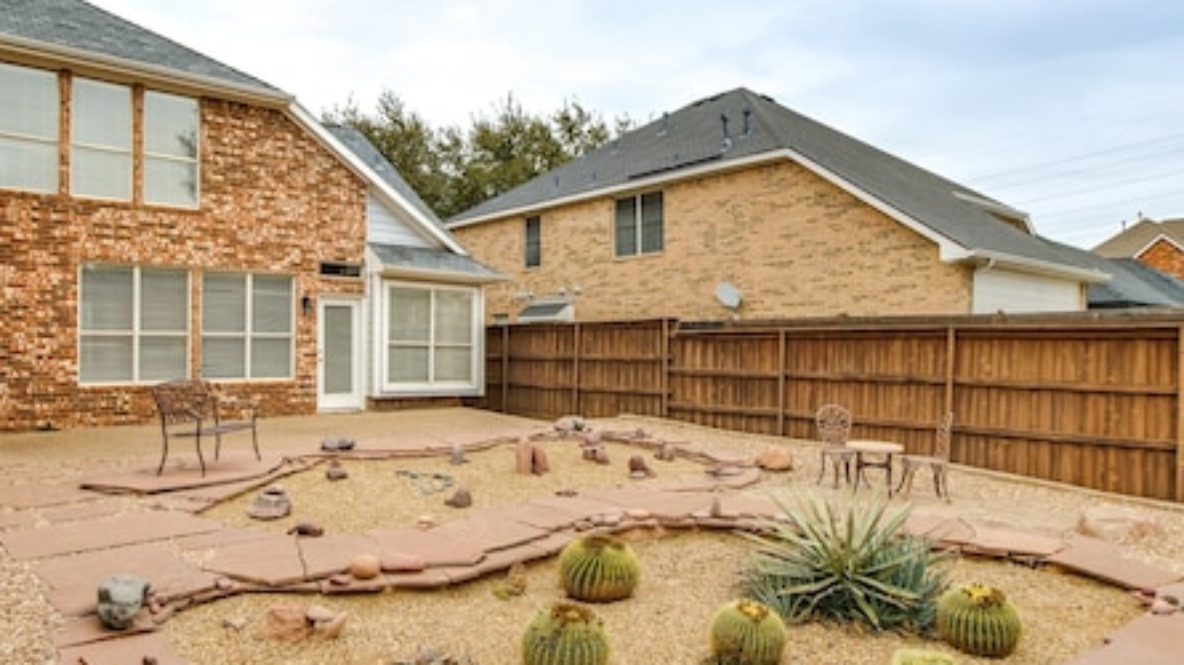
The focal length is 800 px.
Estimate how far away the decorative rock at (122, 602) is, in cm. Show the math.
Edges: (122, 574), (122, 630)
Physical span ≈ 26.8 cm
Span in the image = 630 - 574 = 56 px
Depth = focal length × physical span / span in the image = 800 × 26.8 / 56 = 382.9 cm
